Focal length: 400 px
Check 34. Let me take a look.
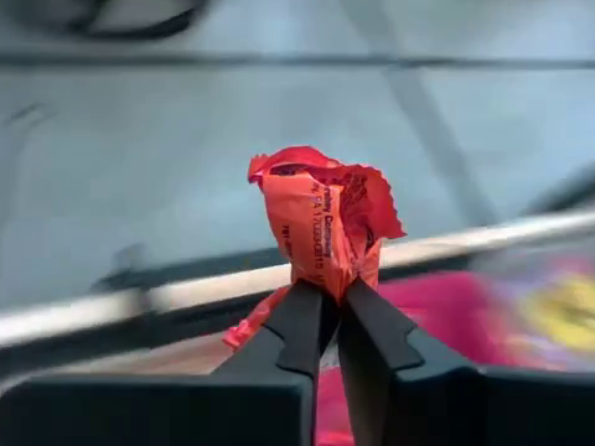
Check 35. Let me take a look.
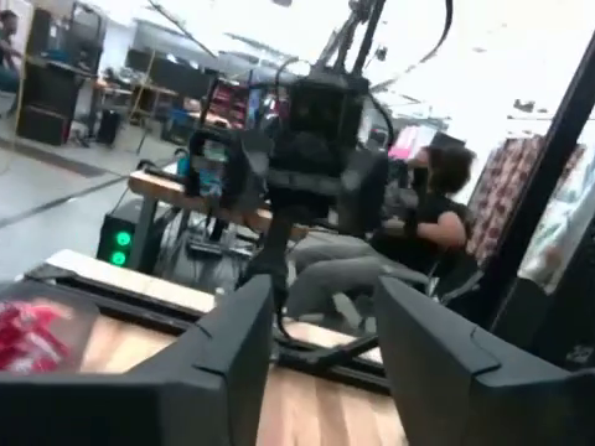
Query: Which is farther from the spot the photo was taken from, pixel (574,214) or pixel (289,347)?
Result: Pixel (574,214) lies farther out.
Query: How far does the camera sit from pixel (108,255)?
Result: Around 2.146 meters.
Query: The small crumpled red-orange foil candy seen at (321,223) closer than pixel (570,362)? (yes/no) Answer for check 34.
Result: Yes
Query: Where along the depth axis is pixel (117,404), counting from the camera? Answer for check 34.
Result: It's 0.034 meters away.
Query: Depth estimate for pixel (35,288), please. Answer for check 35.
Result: Estimated at 0.603 meters.
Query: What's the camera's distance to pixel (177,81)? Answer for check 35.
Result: It's about 5.052 meters away.
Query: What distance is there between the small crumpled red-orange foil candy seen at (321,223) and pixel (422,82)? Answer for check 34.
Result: That's roughly 1.822 meters.
